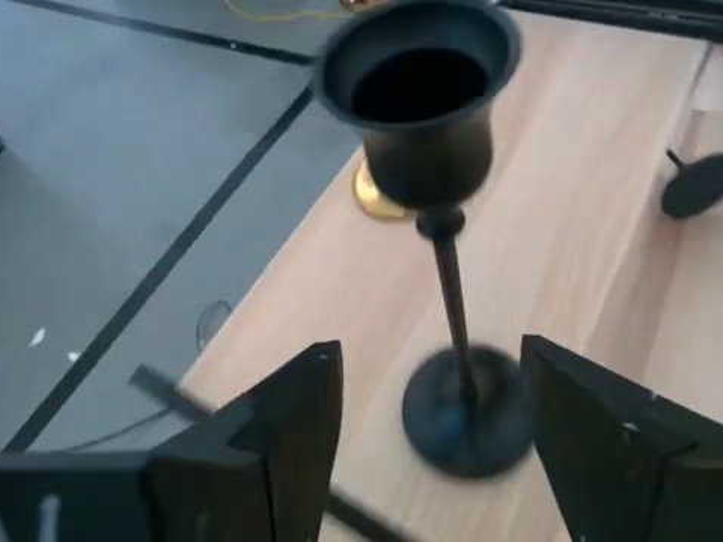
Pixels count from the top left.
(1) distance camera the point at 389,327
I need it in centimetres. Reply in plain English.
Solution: In this image, the depth of the point at 389,327 is roughly 27.7 centimetres.
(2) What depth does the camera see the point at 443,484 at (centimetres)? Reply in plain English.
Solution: Seen from the camera, the point at 443,484 lies at a depth of 22.8 centimetres.
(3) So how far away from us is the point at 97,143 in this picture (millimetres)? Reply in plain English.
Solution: The camera is separated from the point at 97,143 by 2119 millimetres.
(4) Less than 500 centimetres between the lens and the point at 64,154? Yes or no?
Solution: yes
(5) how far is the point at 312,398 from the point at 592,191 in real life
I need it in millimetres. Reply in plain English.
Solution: Going straight from the point at 592,191 to the point at 312,398 covers 276 millimetres.
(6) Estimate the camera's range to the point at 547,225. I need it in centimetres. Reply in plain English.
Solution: In camera coordinates, the point at 547,225 has a depth of 29.1 centimetres.
